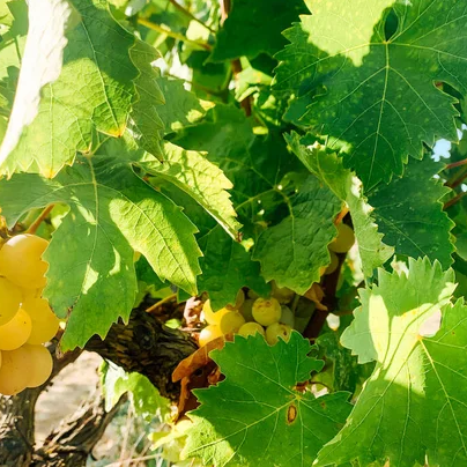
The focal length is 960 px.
**Teleop here, how wide is the vine leaf @ (104, 239) so I can set the jaws in inches? Return JSON.**
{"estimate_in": 2.8}

**Taking depth into account, what's the distance between the ripe grape @ (24, 260) and the vine leaf @ (104, 239) in inches? Return JSON.**
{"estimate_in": 1.2}

